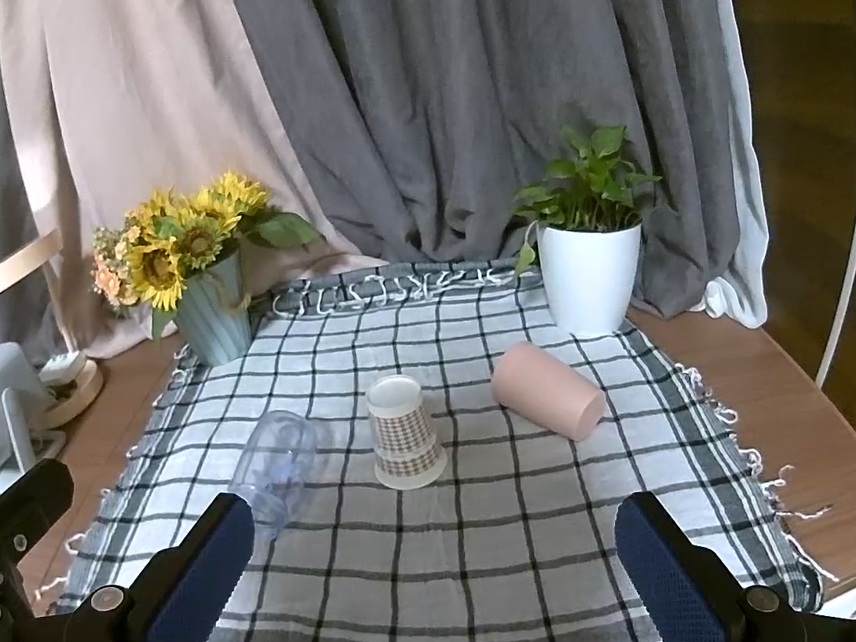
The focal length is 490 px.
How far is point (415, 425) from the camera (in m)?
0.426
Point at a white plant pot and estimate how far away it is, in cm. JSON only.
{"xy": [590, 272], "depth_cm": 56.8}
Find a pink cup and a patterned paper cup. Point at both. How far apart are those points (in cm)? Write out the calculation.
Pink cup: pixel (537, 385), depth ≈ 47.1 cm
Patterned paper cup: pixel (411, 460), depth ≈ 43.9 cm
Offset across the image ≈ 14.0 cm
Depth offset = 47.1 − 43.9 = 3.2 cm
Total distance = √(offset across the image² + depth offset²) = √(14.0² + 3.2²) = 14.4 cm
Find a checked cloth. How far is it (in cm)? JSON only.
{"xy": [476, 598], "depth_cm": 34.4}
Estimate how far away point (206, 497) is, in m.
0.468
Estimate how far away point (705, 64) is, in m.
0.450
